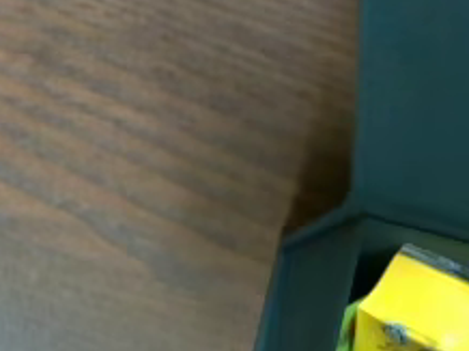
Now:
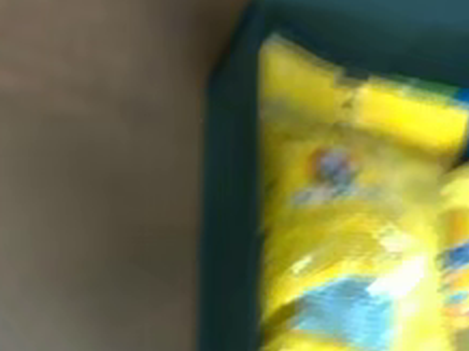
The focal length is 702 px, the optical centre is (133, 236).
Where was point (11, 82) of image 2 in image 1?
[19, 205]
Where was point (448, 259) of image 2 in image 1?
out of view
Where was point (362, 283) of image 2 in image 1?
out of view
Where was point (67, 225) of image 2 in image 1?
out of view
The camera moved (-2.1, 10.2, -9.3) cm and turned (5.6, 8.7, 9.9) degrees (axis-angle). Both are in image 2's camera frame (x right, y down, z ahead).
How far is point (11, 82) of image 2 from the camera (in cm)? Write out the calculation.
Same point in image 1: (19, 205)
Lens distortion: small
Without the rotation = (19, 205) rotated by (-5.6, -8.7, -9.9) degrees = (-92, 304)
Disparity in y = 304 - 82 = 222 px
Pixels from centre = 304 - 236 = 68 px
Depth = (focal length * move down - pixels from centre * move ahead) / disparity = (702 * 10.2 - 68 * (-9.3)) / 222 = (7160.4 - (-632.4)) / 222 = 7792.8 / 222 = 35.1 cm
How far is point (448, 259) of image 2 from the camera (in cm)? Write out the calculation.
Same point in image 1: out of view, so can't triangulate
Depth: about 28.5 cm
